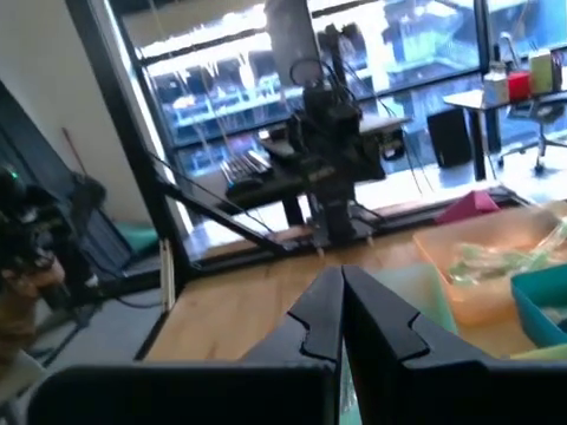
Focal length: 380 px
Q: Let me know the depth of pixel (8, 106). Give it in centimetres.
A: It's roughly 287 centimetres from the lens.
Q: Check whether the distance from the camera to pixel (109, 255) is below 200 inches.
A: Yes.
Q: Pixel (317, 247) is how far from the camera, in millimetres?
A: The depth is 806 millimetres.
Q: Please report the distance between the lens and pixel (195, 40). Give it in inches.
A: Its depth is about 135 inches.
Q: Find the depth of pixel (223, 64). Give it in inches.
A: 139 inches or so.
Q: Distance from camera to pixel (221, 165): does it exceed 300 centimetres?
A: No.
